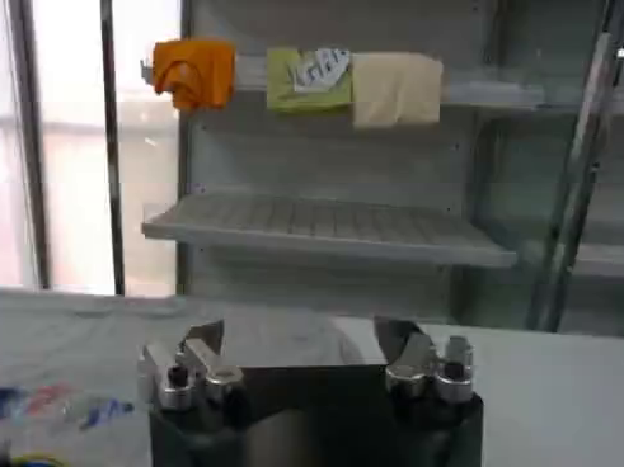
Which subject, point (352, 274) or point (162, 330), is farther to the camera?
point (352, 274)

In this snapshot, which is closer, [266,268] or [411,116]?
[411,116]

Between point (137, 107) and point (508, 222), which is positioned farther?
point (137, 107)

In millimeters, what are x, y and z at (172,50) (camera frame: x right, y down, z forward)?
(-308, -403, 915)

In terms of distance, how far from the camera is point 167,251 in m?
1.516

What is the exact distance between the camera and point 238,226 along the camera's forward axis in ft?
3.383

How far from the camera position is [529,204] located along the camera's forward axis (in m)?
1.298

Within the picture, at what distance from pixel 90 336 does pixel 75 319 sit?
0.045 m

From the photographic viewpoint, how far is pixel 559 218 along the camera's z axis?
2.891 feet

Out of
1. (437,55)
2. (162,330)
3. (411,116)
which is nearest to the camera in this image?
(162,330)

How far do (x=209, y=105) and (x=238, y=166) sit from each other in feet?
1.364

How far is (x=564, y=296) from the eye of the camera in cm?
91.9

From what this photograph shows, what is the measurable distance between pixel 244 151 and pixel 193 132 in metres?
0.170

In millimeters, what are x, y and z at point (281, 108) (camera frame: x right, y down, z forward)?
(-68, -272, 922)

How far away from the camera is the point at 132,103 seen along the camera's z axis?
1518 mm

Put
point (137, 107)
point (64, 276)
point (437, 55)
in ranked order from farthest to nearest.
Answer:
point (64, 276), point (137, 107), point (437, 55)

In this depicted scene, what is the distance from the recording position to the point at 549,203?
130.3cm

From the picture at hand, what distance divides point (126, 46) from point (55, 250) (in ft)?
2.861

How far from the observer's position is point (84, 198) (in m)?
1.626

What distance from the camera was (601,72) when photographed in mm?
797

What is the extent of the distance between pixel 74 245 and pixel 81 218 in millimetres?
124

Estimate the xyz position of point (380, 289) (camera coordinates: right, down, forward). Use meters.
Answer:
(0.225, 0.187, 1.402)

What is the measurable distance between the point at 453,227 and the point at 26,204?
1637 millimetres
